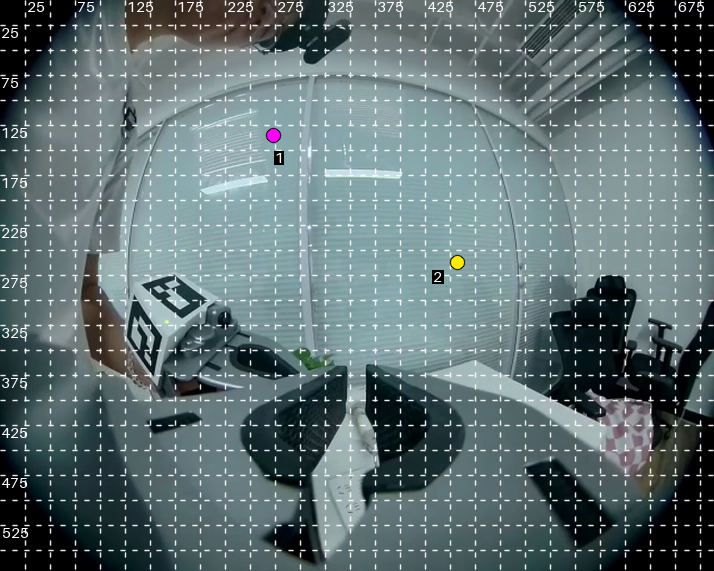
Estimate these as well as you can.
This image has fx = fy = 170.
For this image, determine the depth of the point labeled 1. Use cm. About 59.0cm
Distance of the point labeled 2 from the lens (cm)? About 68.4cm
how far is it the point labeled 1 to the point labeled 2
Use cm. About 103.2cm
